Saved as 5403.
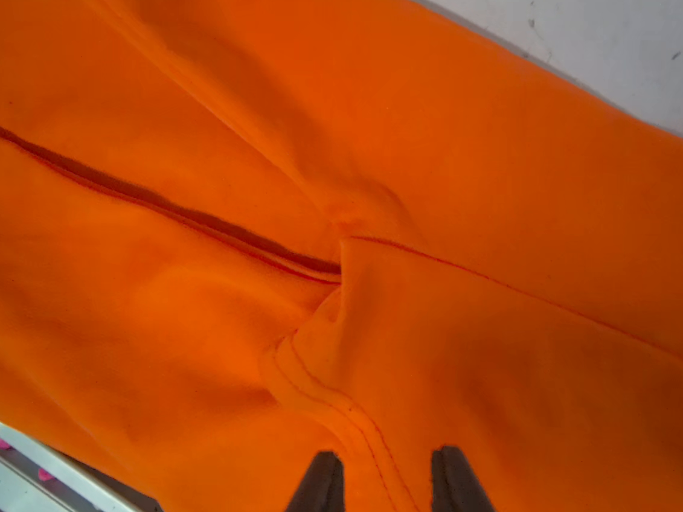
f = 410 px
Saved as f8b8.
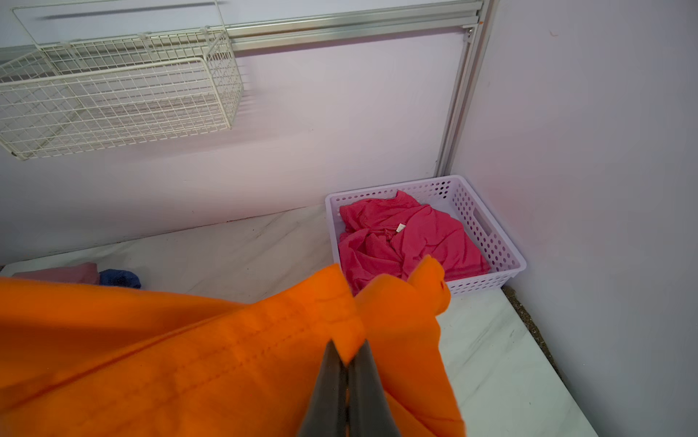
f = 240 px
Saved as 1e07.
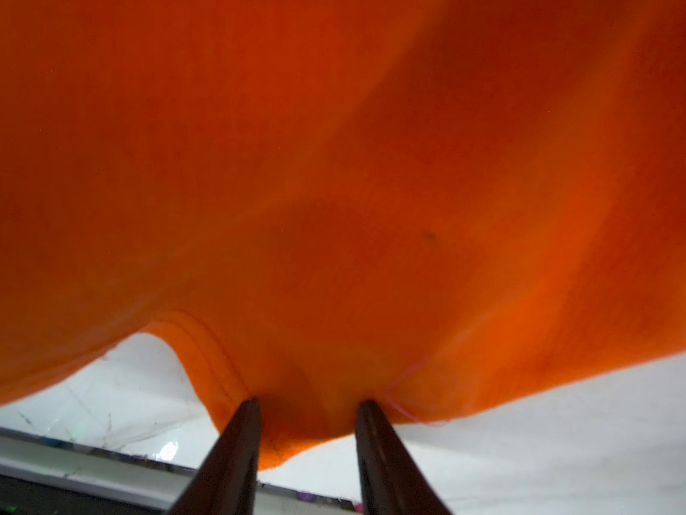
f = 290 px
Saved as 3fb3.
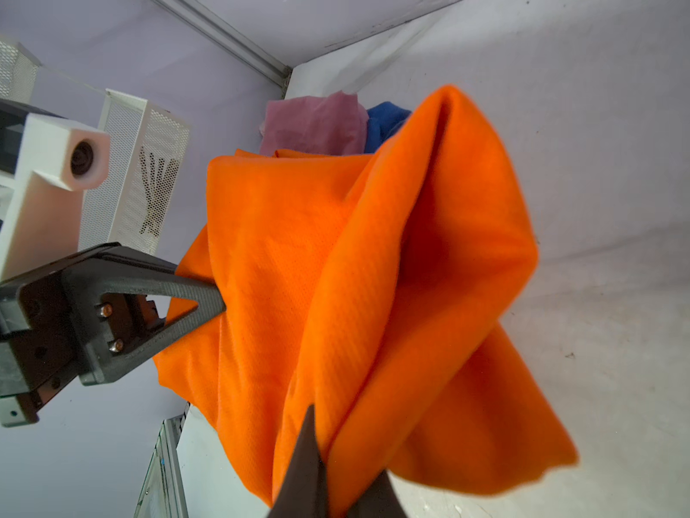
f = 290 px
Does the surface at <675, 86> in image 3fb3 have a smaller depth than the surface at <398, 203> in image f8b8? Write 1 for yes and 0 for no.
1

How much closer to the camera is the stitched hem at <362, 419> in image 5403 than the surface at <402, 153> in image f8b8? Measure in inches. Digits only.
18.7

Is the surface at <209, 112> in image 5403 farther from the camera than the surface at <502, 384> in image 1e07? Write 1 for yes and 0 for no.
1

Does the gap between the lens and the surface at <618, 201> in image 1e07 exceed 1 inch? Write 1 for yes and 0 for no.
1

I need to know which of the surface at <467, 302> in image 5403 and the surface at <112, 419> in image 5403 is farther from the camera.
surface at <112, 419> in image 5403

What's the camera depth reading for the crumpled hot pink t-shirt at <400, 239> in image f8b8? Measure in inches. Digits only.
21.2

